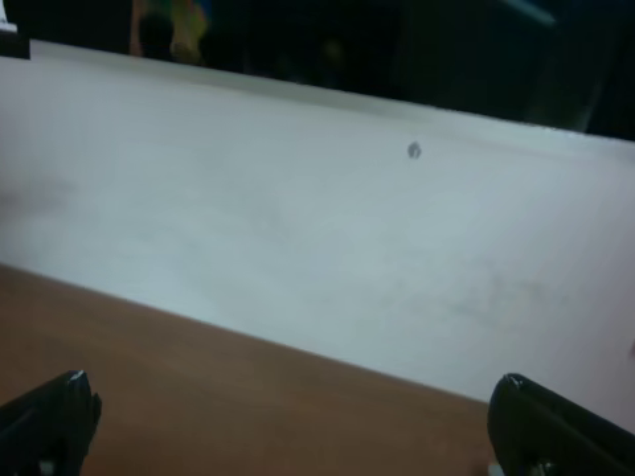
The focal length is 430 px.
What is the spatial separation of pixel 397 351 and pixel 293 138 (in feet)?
1.15

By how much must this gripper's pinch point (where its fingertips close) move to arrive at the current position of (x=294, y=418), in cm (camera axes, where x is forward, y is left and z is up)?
(42.9, 2.3, -18.6)

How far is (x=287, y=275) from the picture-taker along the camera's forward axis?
2.159ft

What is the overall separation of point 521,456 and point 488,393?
0.62m

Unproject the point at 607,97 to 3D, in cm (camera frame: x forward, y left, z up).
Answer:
(51.6, -33.8, 16.4)

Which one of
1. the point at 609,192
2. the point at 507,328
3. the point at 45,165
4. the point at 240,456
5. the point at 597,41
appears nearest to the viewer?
the point at 240,456

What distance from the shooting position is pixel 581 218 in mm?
568

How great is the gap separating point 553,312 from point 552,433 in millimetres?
599

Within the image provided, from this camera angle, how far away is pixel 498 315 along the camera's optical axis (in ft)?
2.02

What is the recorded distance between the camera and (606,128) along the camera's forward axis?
1.726 feet

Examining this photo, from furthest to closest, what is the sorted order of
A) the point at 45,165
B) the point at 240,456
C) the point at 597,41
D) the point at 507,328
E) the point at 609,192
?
the point at 45,165, the point at 507,328, the point at 609,192, the point at 597,41, the point at 240,456

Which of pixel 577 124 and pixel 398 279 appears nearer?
pixel 577 124

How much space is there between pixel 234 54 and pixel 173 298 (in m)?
0.39

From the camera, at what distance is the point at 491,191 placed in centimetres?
57.9

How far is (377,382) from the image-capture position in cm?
63.6

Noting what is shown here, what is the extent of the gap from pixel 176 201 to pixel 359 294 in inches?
12.42

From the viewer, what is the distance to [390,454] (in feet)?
1.64

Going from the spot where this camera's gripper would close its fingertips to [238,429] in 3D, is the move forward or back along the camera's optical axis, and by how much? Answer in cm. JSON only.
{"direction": "forward", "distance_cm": 39.0}

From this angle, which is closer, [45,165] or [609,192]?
[609,192]

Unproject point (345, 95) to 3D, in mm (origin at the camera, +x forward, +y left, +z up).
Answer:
(575, -37, 190)

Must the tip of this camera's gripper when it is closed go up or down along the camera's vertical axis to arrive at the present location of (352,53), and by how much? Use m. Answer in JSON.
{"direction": "up", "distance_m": 0.272}

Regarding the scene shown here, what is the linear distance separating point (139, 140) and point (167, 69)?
0.12 m

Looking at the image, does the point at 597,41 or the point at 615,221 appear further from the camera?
the point at 615,221

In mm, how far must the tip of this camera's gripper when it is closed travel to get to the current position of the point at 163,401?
471

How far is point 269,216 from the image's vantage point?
643 mm

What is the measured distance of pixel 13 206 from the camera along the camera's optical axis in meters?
0.71

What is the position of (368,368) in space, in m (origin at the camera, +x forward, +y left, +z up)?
(0.668, -0.077, -0.201)
